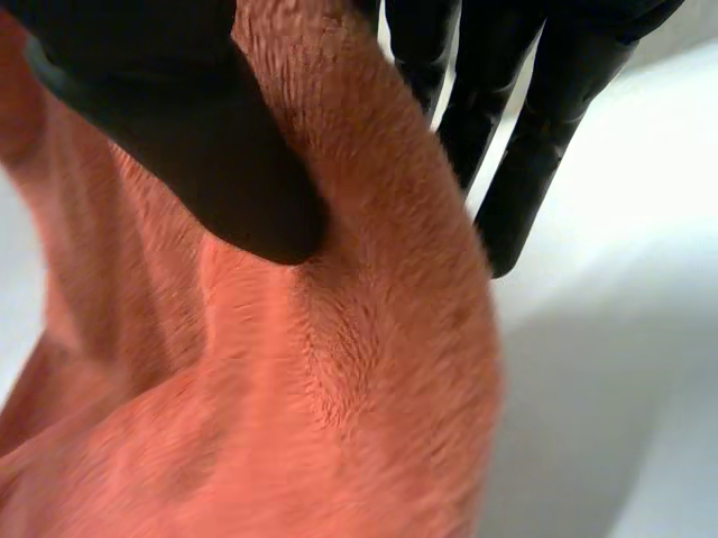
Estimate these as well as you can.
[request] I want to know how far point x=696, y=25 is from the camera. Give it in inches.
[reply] 20.5 inches
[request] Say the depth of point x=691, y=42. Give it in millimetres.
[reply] 530 millimetres
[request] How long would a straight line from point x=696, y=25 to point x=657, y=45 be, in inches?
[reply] 1.6 inches
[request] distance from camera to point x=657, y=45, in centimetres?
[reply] 55.4 centimetres
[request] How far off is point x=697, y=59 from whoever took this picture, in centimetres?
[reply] 48.8 centimetres
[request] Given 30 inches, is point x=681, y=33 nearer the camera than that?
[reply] yep
